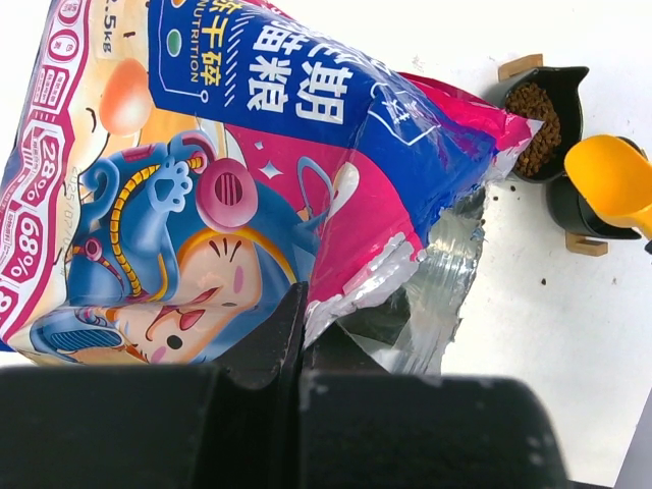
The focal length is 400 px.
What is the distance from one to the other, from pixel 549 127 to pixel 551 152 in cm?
3.3

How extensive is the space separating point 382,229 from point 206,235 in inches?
3.45

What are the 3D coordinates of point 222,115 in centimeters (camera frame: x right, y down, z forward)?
(-4.1, -5.4, 16.2)

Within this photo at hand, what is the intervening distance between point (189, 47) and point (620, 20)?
62.9 cm

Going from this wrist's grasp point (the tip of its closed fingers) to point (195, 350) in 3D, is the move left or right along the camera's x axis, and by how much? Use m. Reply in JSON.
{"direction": "left", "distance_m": 0.048}

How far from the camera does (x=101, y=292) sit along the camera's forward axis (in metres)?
0.183

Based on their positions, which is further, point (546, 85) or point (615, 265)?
point (615, 265)

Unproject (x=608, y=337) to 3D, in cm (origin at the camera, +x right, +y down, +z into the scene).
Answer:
(44.2, 13.7, 61.4)

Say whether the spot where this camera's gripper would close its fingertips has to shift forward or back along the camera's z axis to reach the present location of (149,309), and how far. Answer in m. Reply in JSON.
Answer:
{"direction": "forward", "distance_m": 0.025}

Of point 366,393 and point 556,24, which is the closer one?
point 366,393

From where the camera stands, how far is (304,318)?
108 millimetres

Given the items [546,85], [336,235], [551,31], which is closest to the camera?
[336,235]

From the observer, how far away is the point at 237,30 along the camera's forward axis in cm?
15.6

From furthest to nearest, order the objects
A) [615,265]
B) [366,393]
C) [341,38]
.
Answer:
[615,265] > [341,38] > [366,393]

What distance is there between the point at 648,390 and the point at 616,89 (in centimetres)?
49.6

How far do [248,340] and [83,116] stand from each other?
150 millimetres

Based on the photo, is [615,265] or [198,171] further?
[615,265]

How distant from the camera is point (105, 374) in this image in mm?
33

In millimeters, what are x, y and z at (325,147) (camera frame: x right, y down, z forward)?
(1, -37, 147)

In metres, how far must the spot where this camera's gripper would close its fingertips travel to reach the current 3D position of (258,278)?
0.030

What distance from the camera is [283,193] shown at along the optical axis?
159 mm

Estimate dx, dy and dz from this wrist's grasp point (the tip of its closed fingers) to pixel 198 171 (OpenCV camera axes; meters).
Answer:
(-0.048, -0.050, 0.020)

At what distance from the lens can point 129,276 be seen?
17.9 centimetres

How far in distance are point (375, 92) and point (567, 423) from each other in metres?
0.678

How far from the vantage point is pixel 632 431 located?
2.195 ft

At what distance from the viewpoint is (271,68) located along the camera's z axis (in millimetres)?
151

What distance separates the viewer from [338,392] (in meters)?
0.032
